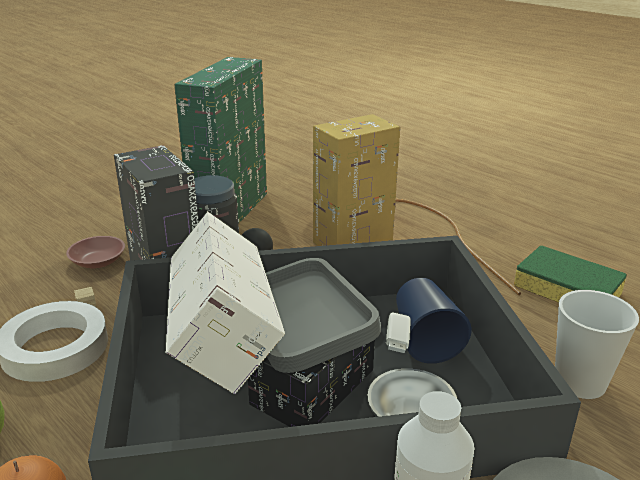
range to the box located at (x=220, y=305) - 507 mm
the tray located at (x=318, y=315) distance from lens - 654 mm
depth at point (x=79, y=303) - 760 mm
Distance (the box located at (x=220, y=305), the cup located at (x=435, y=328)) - 312 mm
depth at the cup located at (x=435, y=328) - 734 mm
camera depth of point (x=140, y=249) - 783 mm
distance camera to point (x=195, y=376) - 680 mm
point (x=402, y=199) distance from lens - 1062 mm
